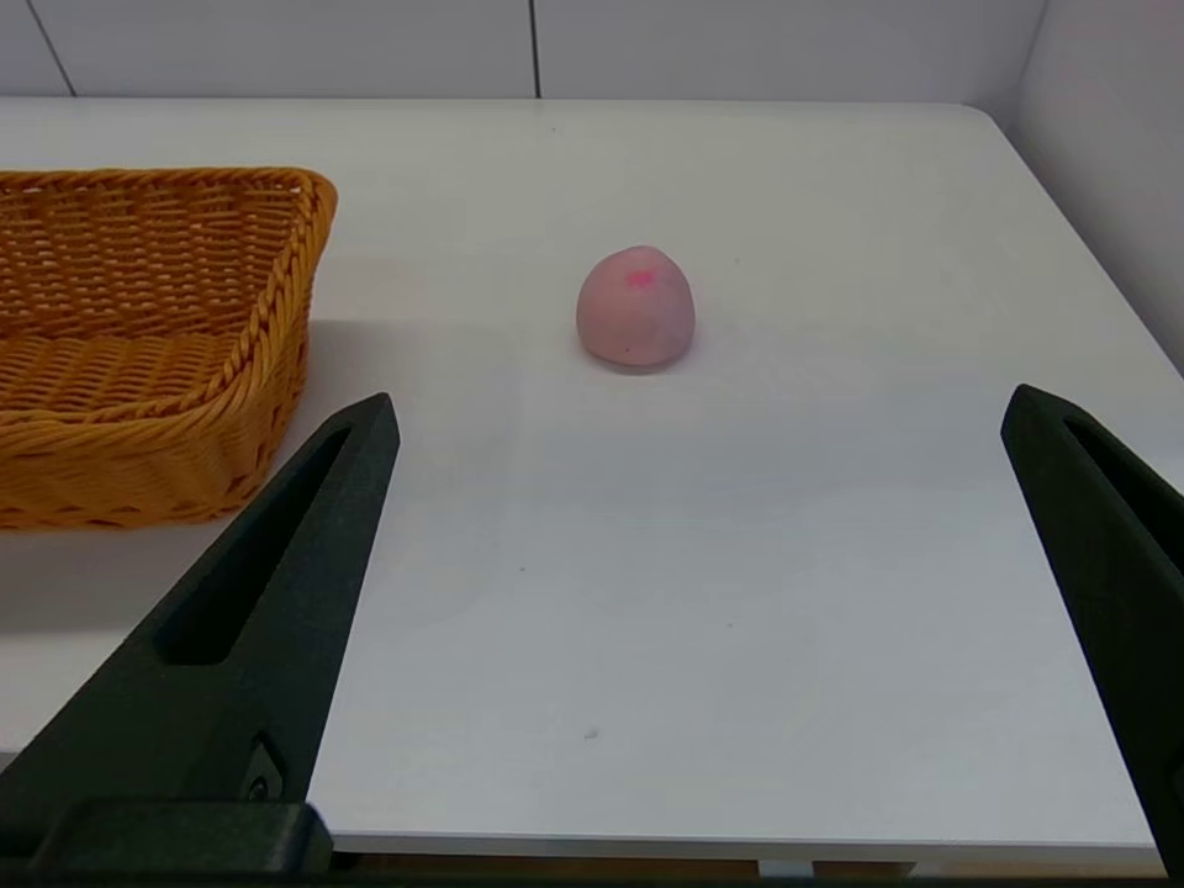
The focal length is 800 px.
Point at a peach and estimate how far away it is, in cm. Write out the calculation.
Position in the image: (635, 305)
Edge pixels: (635, 247), (635, 371)
Apparent size = 371 - 247 = 124 px
Physical size ≈ 6.0 cm
Depth = focal length * physical size / apparent size = 800 * 6.0 / 124 = 38.7 cm
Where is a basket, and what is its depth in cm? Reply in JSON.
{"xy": [68, 357], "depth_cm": 39.7}
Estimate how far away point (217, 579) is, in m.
0.086
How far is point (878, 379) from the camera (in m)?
0.391
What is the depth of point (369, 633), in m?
0.286
